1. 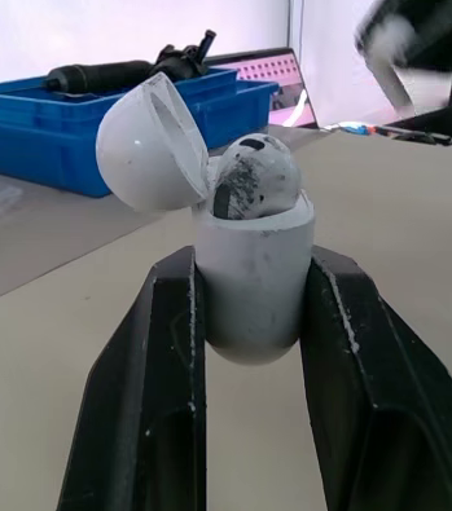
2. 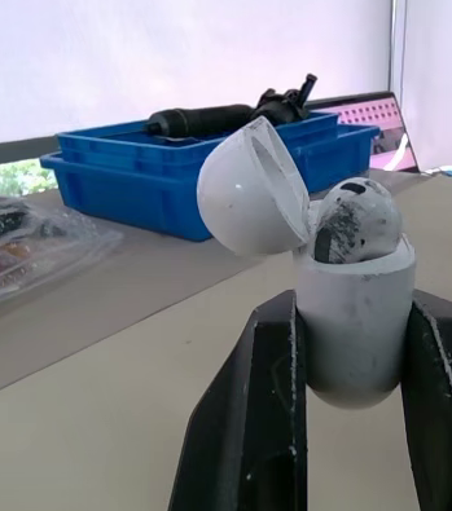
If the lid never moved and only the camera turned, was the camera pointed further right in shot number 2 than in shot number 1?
no
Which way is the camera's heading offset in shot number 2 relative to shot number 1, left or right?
left
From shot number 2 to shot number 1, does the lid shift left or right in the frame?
left
